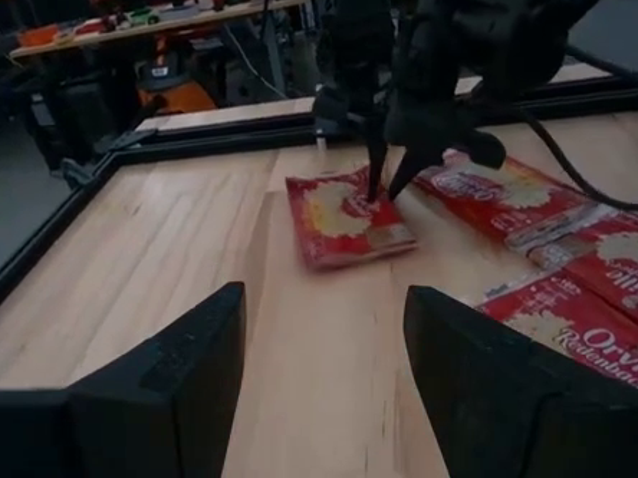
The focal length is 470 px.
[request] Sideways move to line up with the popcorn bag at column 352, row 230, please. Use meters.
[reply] right 0.047 meters
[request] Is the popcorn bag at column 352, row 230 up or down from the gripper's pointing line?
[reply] down
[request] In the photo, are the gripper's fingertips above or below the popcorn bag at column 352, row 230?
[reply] below
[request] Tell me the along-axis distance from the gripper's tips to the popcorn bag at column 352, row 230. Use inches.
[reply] 12.4 inches
